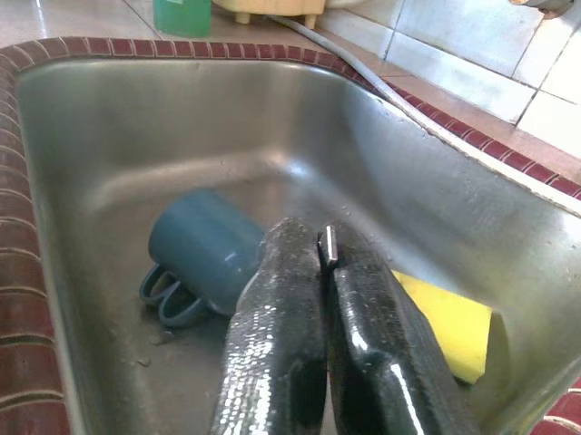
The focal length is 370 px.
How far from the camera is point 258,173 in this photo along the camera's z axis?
481 millimetres

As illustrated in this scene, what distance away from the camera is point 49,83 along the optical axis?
301 mm

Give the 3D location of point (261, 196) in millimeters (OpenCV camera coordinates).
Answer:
(-38, -20, 464)

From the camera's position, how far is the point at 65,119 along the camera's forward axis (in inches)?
12.85

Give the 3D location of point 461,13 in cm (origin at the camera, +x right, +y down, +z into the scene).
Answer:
(18.3, -21.4, 39.0)

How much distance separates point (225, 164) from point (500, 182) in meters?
0.308

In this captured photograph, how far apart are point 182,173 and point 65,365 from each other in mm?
338

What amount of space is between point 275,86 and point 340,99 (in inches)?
3.21

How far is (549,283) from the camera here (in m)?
0.270

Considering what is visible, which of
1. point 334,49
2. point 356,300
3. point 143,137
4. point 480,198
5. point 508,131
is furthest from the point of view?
point 334,49

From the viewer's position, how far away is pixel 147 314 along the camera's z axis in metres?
0.308

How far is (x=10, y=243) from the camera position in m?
0.140

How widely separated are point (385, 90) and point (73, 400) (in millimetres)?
364

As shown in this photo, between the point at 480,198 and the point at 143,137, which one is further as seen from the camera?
the point at 143,137

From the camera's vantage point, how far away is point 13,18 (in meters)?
0.350

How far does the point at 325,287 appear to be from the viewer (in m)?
0.071

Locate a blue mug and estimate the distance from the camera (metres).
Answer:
(204, 255), 0.291 metres

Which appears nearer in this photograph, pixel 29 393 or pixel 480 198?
pixel 29 393
